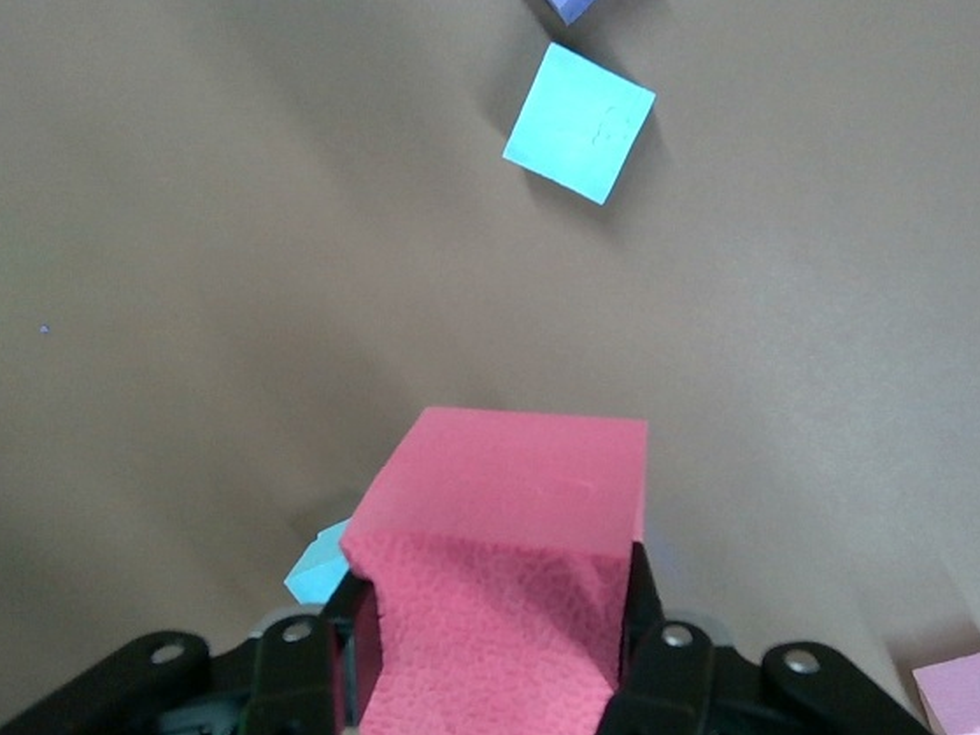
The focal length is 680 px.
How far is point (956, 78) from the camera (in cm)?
37.5
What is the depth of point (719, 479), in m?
0.462
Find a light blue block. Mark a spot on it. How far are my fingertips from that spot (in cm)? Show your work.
Where the fingertips would meet: pixel (504, 597), depth ≈ 16.4 cm
Light blue block: pixel (582, 114), depth ≈ 34.4 cm
Ahead = object depth - fingertip depth = 34.4 - 16.4 = 18.0 cm
Right of the fingertips ≈ 2.8 cm
Down from the fingertips ≈ -17.7 cm
Total distance = sqrt(ahead^2 + right^2 + down^2) = sqrt(18.0^2 + 2.8^2 + (-17.7)^2) = 25.4 cm
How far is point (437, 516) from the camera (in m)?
0.132
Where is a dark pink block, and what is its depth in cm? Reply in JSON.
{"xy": [493, 530], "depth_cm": 12.8}
